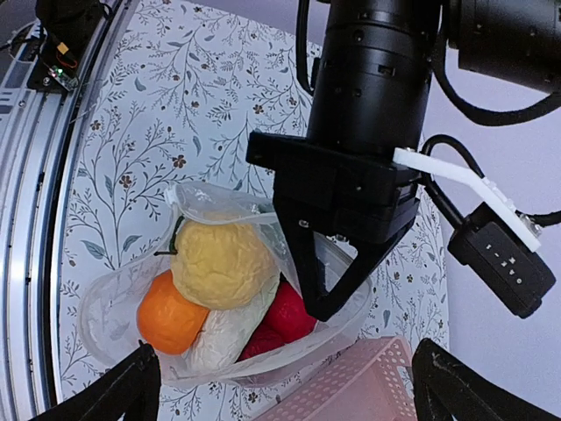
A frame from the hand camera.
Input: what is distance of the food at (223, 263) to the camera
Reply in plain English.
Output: The camera is separated from the food at (223, 263) by 7.3 inches.
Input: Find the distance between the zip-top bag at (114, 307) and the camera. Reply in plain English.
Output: The zip-top bag at (114, 307) is at a depth of 11.5 inches.
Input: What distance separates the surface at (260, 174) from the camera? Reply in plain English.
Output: Along the camera's viewing axis, the surface at (260, 174) is 17.1 inches out.
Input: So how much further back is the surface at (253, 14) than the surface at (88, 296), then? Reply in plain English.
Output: Along the optical axis, the surface at (253, 14) lies beyond the surface at (88, 296) by 10.7 inches.
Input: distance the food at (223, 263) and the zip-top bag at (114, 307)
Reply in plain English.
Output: The direct distance between the food at (223, 263) and the zip-top bag at (114, 307) works out to 8.0 inches.
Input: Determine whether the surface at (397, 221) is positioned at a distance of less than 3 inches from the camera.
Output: no
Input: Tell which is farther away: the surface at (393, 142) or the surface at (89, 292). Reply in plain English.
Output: As for the surface at (393, 142) and the surface at (89, 292), the farther away is the surface at (89, 292).
